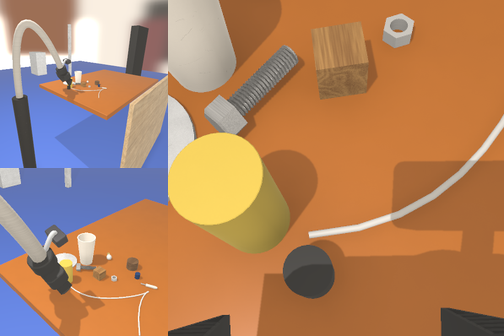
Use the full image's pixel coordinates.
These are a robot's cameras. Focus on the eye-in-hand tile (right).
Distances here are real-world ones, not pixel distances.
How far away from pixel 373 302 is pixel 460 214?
72 mm

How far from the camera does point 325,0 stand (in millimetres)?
285

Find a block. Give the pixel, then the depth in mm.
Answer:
[340, 60], 223 mm

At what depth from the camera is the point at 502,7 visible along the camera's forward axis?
10.79 inches

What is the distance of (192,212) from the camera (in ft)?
0.474

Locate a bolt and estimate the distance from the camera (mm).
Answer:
[249,93], 235 mm

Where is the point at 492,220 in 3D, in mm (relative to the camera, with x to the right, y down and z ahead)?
(90, 30, 215)

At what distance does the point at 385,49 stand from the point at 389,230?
0.132m

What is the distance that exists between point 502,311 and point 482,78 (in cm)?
14.7

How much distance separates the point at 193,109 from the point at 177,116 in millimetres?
13

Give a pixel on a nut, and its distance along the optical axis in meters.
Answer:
(400,25), 0.267 meters

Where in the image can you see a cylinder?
(229, 192)

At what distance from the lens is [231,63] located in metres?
0.254

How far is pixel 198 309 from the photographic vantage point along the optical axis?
20.0cm

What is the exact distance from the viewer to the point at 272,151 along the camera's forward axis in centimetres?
23.7

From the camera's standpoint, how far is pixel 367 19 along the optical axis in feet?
0.905

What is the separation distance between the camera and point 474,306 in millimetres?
197

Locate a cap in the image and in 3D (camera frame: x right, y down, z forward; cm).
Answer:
[309,272], at (-1.4, 5.4, 18.1)

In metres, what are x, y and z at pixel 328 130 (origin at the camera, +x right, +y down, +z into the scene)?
(-0.005, -0.025, 0.242)
